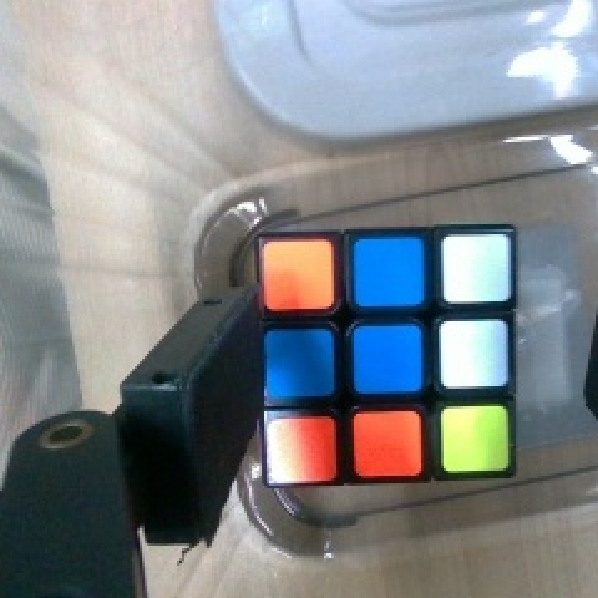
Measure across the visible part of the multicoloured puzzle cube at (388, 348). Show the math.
True size ≈ 6.8 cm
Opposite edges: (385, 229), (392, 478)
Size in the image = √((392 − 385)² + (478 − 229)²) = 249 px
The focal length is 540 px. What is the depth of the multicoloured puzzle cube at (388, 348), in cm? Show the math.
Depth = focal length × true size / size in the image = 540 × 6.8 / 249 = 14.7 cm
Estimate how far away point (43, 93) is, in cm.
17.3
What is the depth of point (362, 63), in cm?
17.3
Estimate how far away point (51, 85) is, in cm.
17.3
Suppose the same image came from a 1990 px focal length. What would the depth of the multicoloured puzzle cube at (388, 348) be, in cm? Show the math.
Depth = focal length × true size / size in the image = 1990 × 6.8 / 249 = 54.3 cm
